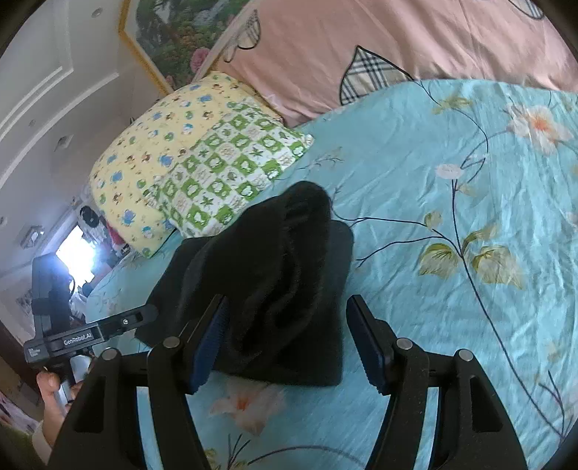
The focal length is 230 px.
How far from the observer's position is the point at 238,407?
0.439 ft

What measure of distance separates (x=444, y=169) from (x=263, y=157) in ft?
1.105

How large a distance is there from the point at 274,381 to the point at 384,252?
131mm

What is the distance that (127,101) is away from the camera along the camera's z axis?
1544 millimetres

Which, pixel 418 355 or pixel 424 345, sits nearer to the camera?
pixel 418 355

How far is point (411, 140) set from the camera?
25.3cm

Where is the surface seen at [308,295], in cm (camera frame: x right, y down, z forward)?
(1.0, 3.2, 11.8)

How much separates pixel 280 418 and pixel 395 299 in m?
0.113

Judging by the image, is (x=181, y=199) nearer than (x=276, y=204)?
No

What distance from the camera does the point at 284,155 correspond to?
448 millimetres

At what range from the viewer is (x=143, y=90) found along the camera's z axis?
125.0 cm

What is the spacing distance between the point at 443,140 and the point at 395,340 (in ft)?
0.850

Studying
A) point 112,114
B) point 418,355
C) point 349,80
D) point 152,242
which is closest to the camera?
point 418,355

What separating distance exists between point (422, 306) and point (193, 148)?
0.512 meters

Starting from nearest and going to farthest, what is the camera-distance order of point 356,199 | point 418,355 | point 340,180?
1. point 418,355
2. point 356,199
3. point 340,180

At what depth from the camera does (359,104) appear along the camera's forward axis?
1.199 ft

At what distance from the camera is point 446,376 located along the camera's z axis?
0.056m

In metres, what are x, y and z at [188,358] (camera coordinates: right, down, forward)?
(-0.035, 0.043, 0.065)

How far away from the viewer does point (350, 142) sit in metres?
0.348

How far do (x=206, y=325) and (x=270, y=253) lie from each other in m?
0.055

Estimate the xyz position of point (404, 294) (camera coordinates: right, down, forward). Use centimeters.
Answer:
(7.8, 4.0, 13.6)

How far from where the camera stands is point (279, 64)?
1.338 feet

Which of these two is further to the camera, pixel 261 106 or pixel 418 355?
pixel 261 106
